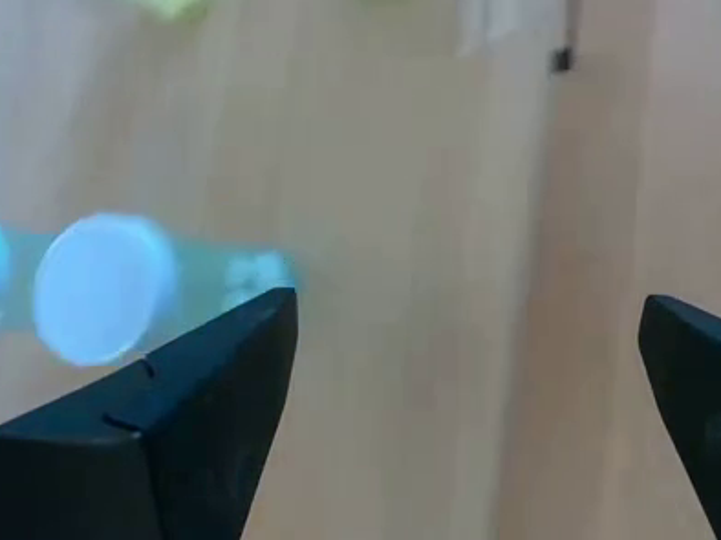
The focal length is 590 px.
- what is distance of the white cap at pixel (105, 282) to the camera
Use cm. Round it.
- I'd say 11 cm.
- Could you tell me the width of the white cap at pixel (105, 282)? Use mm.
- That'd be about 27 mm.
